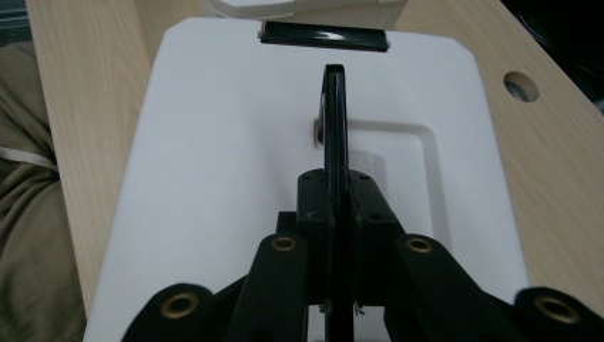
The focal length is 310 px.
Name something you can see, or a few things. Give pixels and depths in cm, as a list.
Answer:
- black clip (324, 36): 14.5 cm

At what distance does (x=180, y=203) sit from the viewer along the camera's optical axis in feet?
0.346

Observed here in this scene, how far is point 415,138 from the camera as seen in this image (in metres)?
0.143

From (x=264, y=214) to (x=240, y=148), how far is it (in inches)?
1.14

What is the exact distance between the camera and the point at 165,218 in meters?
0.102

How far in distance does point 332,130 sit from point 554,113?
435 millimetres

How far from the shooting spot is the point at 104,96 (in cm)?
30.1

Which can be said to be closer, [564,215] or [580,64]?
[564,215]

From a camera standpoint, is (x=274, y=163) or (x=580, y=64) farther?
(x=580, y=64)

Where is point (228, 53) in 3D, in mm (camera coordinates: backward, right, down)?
(-145, -34, -55)

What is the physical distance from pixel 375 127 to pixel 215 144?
0.233 ft

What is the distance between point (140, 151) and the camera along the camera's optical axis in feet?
0.372

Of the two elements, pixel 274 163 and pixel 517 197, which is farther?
pixel 517 197

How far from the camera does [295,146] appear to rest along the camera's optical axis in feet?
0.413

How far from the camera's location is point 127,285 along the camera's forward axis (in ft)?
0.302

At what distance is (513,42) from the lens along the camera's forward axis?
436mm

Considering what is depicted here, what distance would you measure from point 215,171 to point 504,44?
0.482 m

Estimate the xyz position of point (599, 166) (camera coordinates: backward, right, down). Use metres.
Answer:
(-0.366, 0.354, -0.006)
